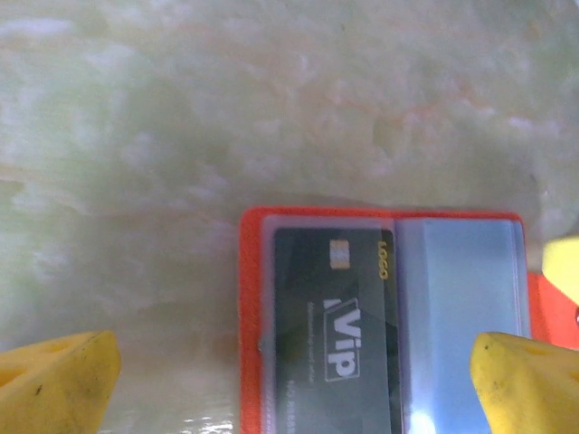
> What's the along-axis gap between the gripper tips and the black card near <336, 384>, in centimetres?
To be level with the black card near <336, 384>, the gripper must still advance 1.8 centimetres.
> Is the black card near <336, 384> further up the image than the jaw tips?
No.
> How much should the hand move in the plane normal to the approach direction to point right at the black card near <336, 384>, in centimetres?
To center the black card near <336, 384> on the tool axis, the gripper moves 1.7 centimetres right and 4.9 centimetres down.
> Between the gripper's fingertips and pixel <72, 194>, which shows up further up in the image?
Pixel <72, 194> is further up in the image.
